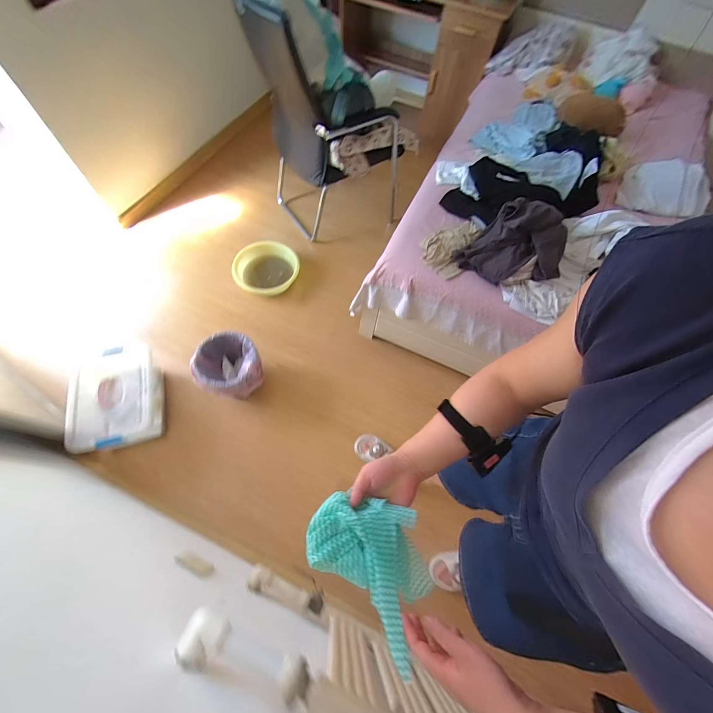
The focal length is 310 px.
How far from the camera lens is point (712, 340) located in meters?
0.166

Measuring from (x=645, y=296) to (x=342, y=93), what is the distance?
4.490 ft

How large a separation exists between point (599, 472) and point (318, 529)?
0.334 meters

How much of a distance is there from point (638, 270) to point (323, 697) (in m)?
0.669

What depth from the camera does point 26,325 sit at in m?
1.471

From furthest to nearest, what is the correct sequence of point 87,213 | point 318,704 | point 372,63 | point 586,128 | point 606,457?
point 372,63
point 87,213
point 586,128
point 318,704
point 606,457

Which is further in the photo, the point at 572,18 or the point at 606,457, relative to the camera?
the point at 572,18

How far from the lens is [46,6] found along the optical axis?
1097 mm

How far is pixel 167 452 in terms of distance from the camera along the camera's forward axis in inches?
50.41

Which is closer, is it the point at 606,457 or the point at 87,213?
the point at 606,457

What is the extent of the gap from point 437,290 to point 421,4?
1.762m

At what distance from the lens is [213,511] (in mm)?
1180

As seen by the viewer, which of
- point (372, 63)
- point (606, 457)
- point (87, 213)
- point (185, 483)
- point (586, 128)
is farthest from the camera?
point (372, 63)

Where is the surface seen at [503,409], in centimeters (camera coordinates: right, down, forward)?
(20.5, 7.3, 42.7)

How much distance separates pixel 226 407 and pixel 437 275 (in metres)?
1.042

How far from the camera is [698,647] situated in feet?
0.575

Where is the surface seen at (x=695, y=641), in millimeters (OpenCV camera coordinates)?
(194, 163, 177)

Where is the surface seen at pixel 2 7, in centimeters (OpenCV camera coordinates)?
(-123.8, -122.1, 107.8)

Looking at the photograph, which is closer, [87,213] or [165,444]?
[165,444]

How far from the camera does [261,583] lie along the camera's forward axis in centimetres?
87.2

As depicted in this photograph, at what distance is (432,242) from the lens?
3.714ft

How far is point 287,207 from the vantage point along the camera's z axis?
191.7 centimetres

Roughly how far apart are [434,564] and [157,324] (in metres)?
1.553
